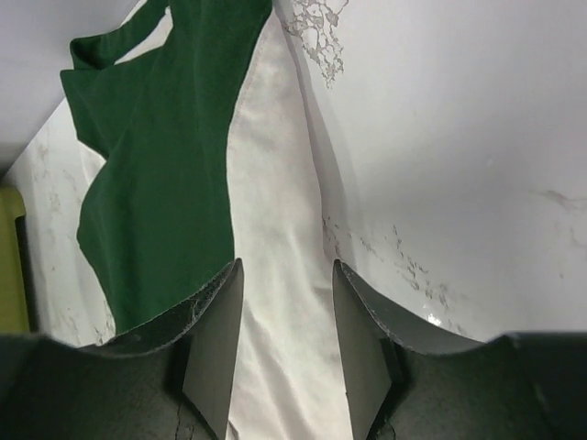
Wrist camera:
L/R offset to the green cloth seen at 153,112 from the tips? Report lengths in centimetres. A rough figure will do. That's 9 centimetres left.
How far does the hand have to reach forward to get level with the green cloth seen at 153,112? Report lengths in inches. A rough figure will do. 6 inches in the pointing direction.
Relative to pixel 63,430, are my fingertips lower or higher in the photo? In the photo, the fingertips appear higher than pixel 63,430.
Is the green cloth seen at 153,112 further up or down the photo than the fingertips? The green cloth seen at 153,112 is further up in the photo.
